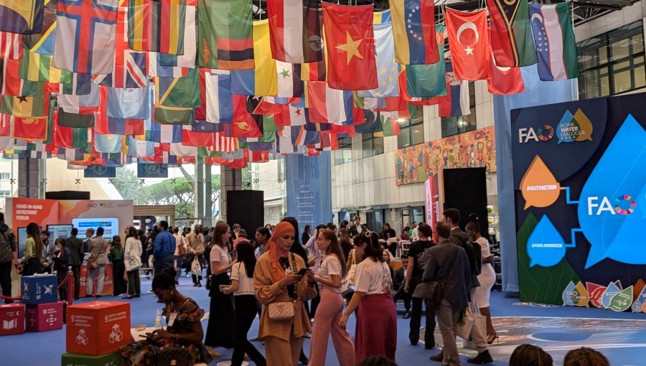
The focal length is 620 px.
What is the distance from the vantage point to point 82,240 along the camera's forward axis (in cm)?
1453

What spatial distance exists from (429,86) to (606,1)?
31.5ft

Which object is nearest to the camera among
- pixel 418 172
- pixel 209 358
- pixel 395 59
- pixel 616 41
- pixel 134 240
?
pixel 209 358

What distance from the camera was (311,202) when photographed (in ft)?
73.7

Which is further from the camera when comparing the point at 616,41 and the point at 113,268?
the point at 616,41

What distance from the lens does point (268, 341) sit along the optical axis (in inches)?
203

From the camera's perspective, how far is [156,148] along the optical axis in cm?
2086

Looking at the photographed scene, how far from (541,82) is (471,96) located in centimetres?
1045

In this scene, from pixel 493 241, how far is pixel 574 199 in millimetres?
6029

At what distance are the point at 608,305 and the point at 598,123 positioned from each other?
3191mm

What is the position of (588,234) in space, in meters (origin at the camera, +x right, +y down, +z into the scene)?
(4.73, 0.92, 11.05)

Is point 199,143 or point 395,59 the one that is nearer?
point 395,59

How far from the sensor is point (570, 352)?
8.66ft

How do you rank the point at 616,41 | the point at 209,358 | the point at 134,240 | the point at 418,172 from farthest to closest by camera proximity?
the point at 418,172, the point at 616,41, the point at 134,240, the point at 209,358

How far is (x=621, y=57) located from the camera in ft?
62.3

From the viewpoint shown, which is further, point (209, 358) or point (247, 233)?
point (247, 233)

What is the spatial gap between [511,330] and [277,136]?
11.2 metres

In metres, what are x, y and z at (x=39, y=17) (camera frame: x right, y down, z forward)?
(-3.77, -2.20, 8.23)

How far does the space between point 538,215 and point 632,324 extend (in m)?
2.85

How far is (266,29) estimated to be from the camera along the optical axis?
1120 cm

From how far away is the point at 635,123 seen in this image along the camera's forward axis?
35.0 ft

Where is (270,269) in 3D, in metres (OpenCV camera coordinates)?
(-0.43, 0.71, 5.10)

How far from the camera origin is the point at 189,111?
13.2 meters
